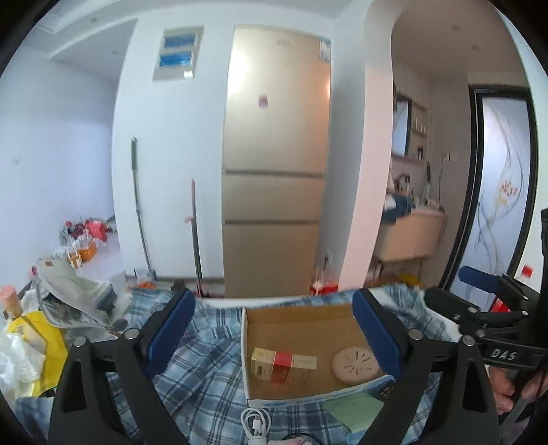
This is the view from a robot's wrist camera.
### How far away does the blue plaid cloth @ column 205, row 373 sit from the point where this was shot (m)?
I'd say 0.253m.

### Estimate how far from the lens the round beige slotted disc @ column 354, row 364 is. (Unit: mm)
I'd say 273mm.

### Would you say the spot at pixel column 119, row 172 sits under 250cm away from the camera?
Yes.

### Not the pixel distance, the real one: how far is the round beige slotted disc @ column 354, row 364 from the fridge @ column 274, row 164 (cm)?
About 89.3cm.

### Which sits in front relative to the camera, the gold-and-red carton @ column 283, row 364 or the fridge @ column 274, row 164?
The gold-and-red carton is closer.

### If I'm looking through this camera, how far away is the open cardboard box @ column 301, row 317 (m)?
Maybe 0.383m.

